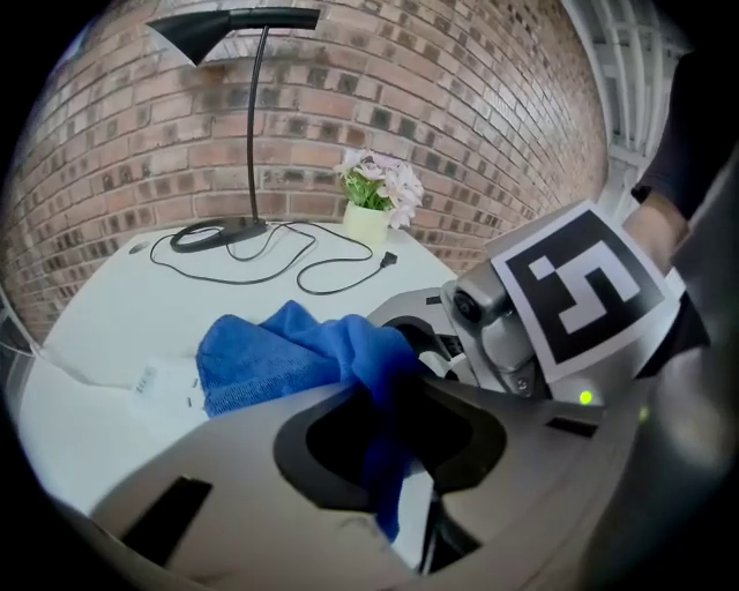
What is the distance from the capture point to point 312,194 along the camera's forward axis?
0.386 meters

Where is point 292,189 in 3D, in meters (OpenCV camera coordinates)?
(-0.221, -0.237, 0.359)

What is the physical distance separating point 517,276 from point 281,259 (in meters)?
0.309

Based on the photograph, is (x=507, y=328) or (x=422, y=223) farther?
(x=422, y=223)

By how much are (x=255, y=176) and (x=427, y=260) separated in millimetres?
449

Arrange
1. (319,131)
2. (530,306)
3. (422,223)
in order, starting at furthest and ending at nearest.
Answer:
1. (422,223)
2. (319,131)
3. (530,306)

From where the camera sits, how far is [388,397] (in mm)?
87

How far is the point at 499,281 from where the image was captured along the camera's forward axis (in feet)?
0.236

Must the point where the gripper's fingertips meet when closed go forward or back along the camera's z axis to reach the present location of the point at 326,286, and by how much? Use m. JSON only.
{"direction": "forward", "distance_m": 0.131}

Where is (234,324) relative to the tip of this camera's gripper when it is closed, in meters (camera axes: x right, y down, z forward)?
(-0.153, -0.017, 0.026)

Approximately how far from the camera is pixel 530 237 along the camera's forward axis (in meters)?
0.064

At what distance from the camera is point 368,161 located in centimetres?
32.4

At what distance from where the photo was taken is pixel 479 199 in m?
0.599

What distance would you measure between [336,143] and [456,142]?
36.5 cm

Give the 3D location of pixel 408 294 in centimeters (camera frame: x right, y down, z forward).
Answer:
(1.8, 0.6, 13.3)

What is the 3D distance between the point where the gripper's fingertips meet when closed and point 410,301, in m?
0.048

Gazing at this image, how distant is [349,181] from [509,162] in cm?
68.4

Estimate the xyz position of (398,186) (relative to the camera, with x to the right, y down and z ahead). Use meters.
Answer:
(0.028, -0.194, 0.304)

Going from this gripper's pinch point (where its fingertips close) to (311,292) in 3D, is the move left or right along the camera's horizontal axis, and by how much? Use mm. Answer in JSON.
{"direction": "left", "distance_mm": 105}

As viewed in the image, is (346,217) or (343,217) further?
(343,217)

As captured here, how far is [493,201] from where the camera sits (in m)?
0.634

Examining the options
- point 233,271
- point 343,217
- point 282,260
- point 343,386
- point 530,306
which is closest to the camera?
point 530,306

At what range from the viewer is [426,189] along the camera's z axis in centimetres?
49.8

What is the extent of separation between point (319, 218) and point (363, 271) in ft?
0.833

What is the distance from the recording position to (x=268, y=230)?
336 millimetres

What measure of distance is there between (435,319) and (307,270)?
21.8cm

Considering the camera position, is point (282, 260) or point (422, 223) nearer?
point (282, 260)
